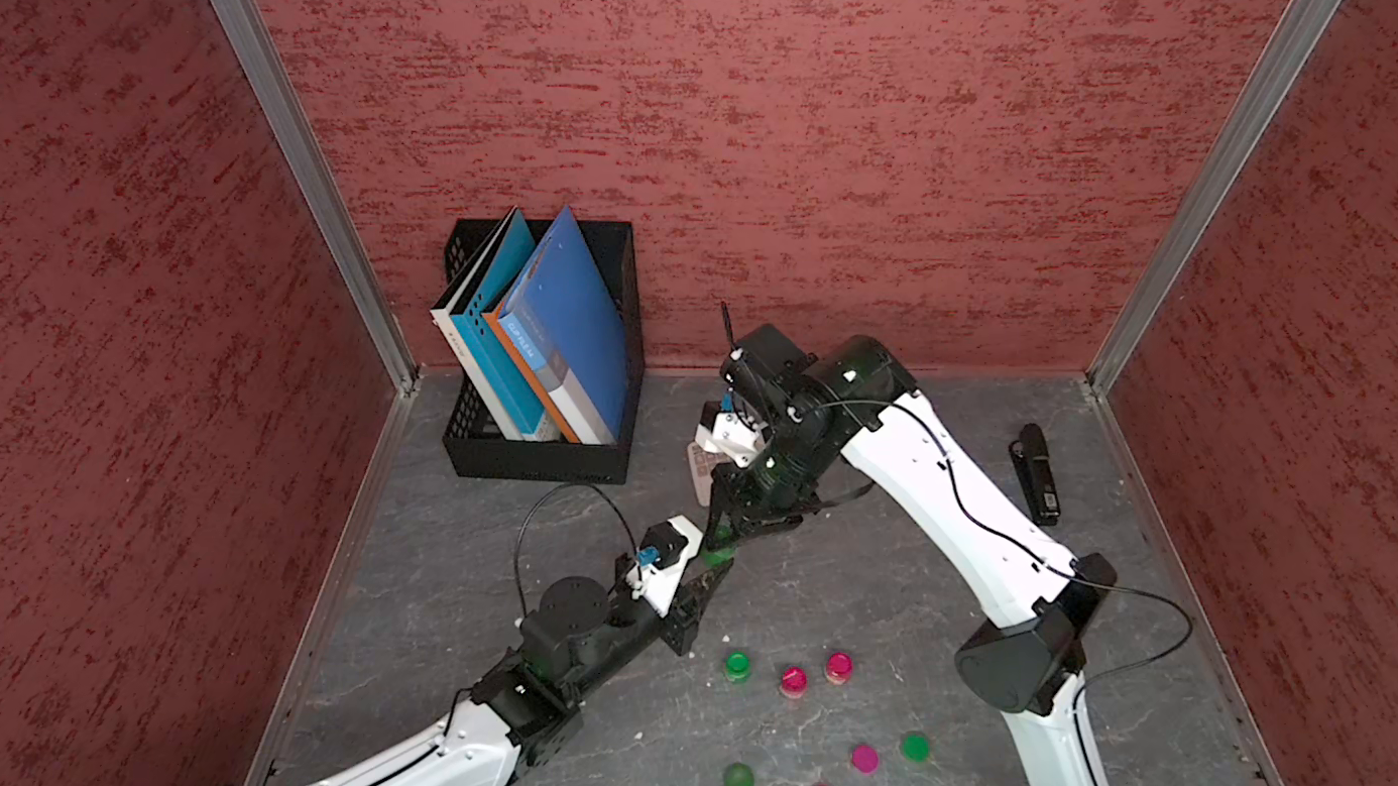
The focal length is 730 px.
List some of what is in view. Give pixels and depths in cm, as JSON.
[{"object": "green lid", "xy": [739, 779], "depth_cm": 82.6}, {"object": "teal book", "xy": [474, 328], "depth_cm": 88.8}, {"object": "blue book", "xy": [561, 311], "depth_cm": 92.4}, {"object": "orange spine book", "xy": [567, 433], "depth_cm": 102.0}, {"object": "black stapler", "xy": [1030, 452], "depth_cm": 110.1}, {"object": "black mesh file holder", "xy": [477, 445], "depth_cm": 109.7}]
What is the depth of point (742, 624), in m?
0.948
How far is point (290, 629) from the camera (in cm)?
96.1
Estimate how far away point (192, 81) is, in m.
0.770
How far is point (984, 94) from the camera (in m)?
0.895
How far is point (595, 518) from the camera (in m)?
1.053
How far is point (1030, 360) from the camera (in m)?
1.248
